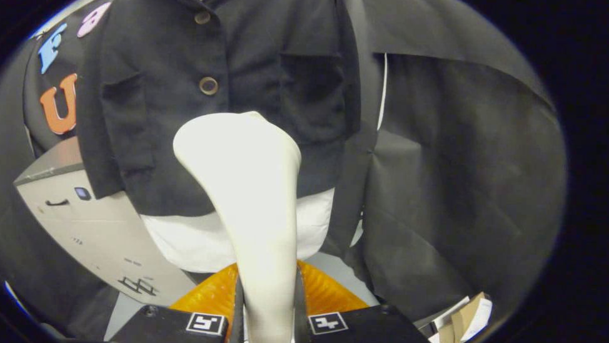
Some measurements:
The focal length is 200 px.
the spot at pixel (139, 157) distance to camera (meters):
0.20
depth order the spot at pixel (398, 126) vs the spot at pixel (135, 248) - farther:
spot at pixel (398, 126)
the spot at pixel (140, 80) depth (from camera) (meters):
0.16
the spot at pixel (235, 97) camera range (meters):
0.23
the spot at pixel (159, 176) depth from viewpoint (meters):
0.21
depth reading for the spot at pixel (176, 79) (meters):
0.19
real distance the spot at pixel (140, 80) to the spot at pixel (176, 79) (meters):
0.05
